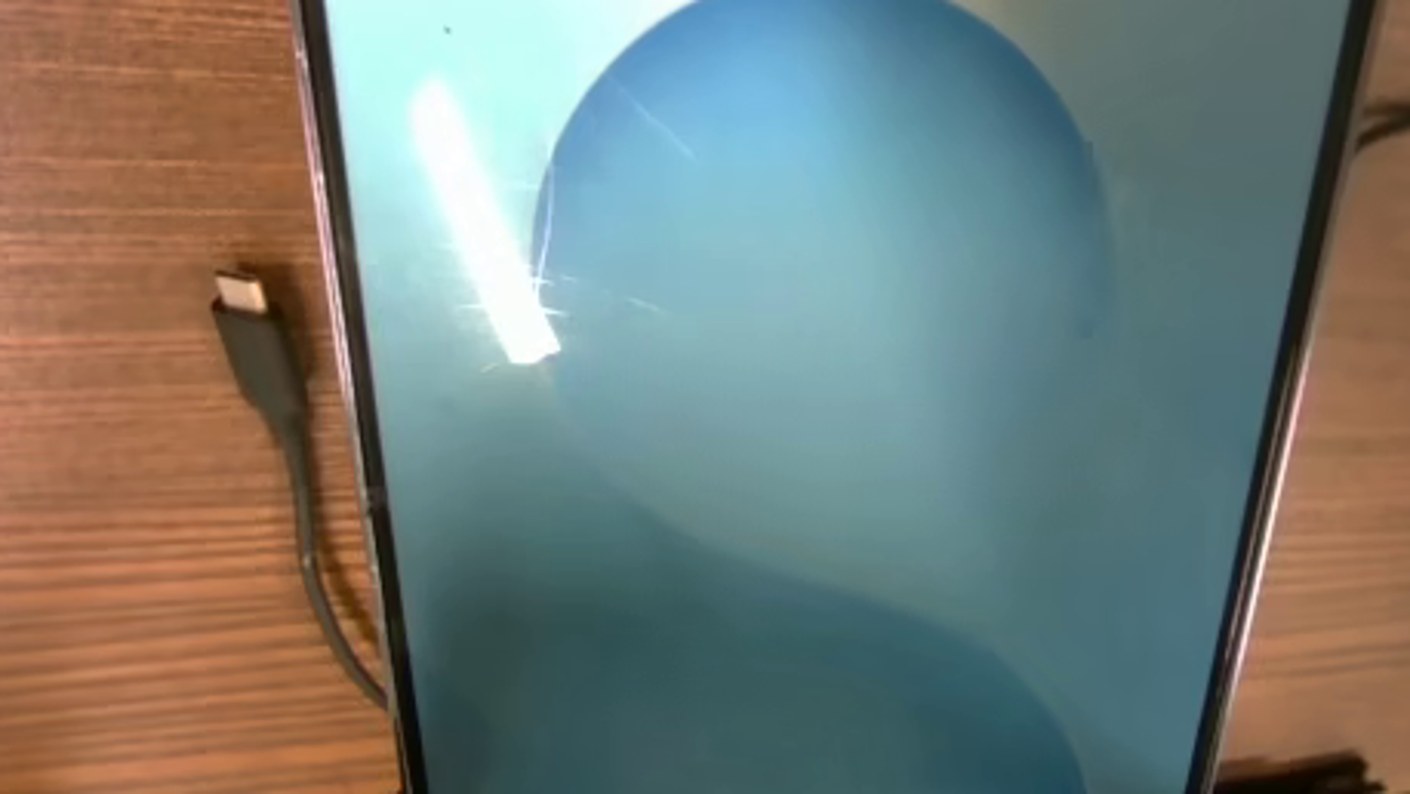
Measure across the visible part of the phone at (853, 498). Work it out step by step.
True size ~ 7.0 cm
Opposite edges: (367, 498), (1273, 498)
Size in pixels = 1273 - 367 = 906 px
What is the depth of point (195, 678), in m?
0.25
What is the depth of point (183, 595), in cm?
22.7
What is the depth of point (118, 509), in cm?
20.6
